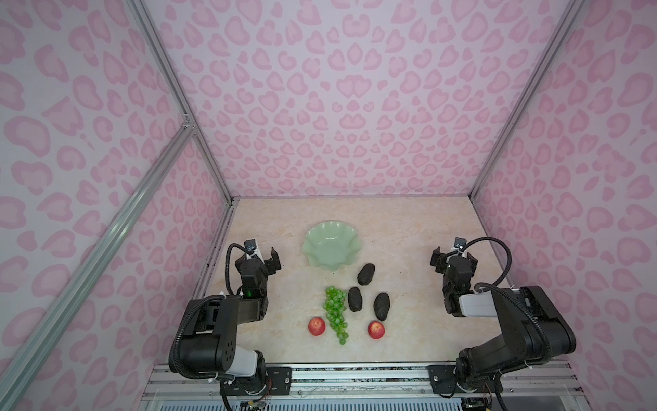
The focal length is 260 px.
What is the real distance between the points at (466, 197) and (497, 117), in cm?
39.6
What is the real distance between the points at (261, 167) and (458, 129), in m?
0.83
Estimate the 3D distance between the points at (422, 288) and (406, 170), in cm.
52.6
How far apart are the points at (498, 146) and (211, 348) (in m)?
1.17
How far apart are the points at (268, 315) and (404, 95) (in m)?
0.91
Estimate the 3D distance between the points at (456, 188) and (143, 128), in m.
1.25
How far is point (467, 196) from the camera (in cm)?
124.7
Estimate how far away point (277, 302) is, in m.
0.92
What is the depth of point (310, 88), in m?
0.90
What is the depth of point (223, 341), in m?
0.45
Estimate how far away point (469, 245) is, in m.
0.77
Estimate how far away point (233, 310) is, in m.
0.48
